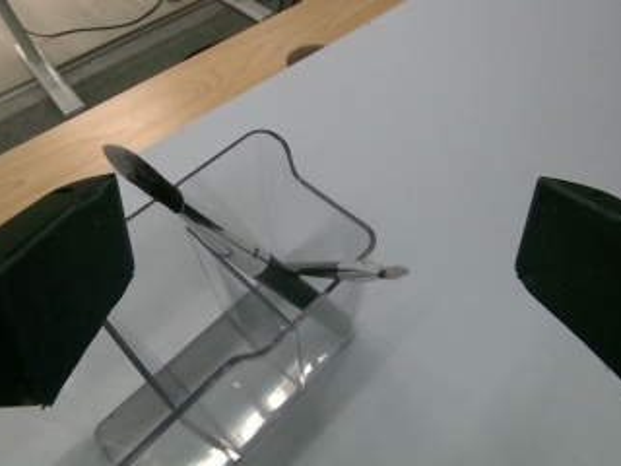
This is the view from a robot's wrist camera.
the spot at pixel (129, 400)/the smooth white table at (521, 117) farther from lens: smooth white table at (521, 117)
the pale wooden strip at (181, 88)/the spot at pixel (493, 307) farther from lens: pale wooden strip at (181, 88)
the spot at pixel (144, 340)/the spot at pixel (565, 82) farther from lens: spot at pixel (565, 82)
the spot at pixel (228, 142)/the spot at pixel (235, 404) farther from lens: spot at pixel (228, 142)
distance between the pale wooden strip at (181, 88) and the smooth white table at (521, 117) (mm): 276
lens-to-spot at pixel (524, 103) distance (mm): 315
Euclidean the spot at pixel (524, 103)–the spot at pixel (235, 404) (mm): 299
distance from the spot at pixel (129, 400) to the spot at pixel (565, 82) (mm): 368
